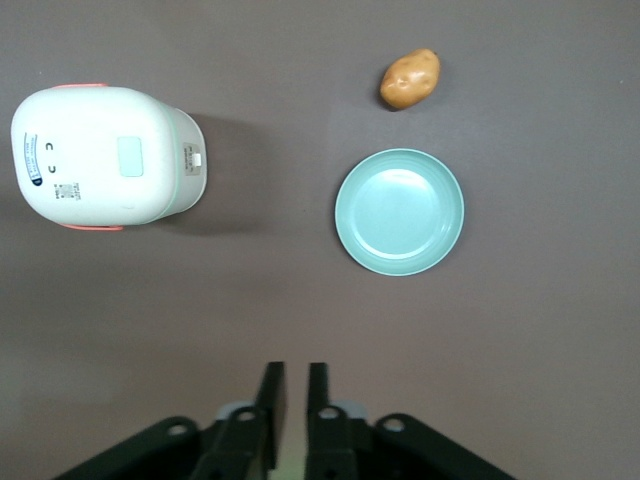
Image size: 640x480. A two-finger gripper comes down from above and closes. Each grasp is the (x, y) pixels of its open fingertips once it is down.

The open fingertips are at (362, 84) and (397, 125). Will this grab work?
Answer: No

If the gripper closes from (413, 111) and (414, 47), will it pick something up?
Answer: Yes

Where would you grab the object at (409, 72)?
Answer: [[397, 54], [420, 109]]

